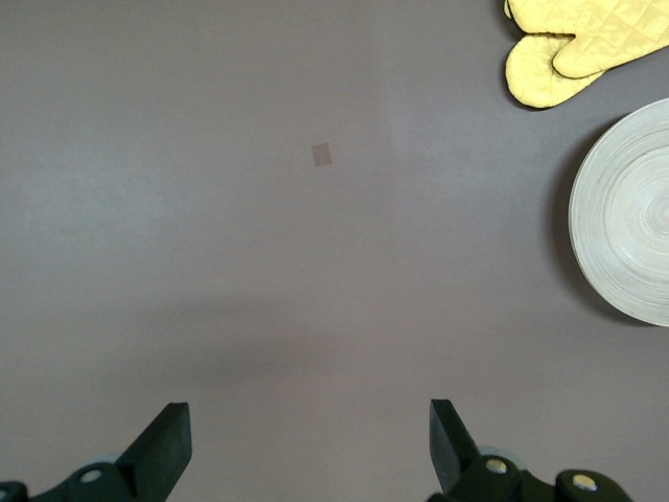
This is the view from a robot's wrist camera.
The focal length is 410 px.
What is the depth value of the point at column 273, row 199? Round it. About 0.58 meters.
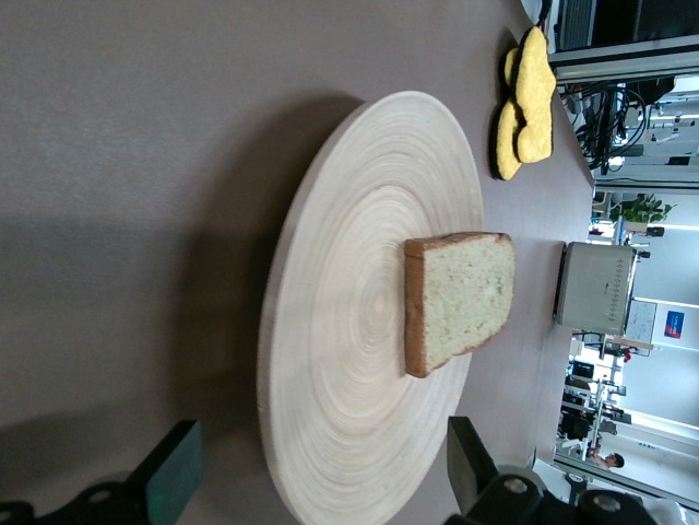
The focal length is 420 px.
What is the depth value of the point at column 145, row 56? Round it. About 0.16 meters.
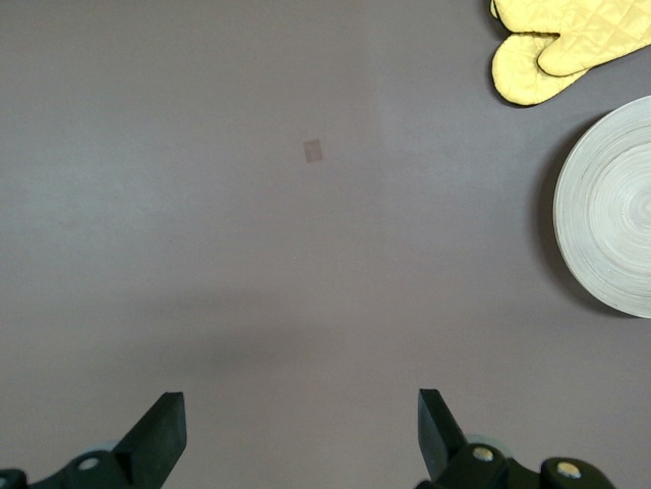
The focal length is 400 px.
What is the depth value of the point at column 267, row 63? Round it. About 0.56 meters.
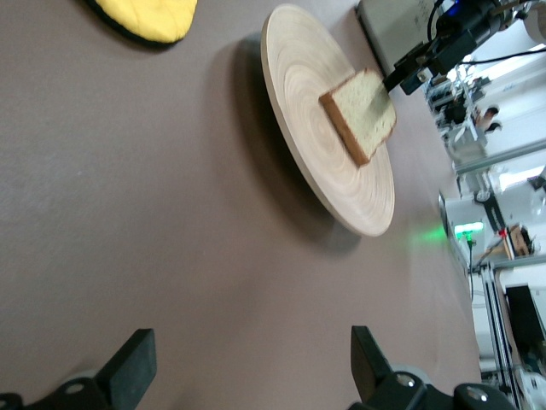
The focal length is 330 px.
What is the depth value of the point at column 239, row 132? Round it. About 0.31 meters.
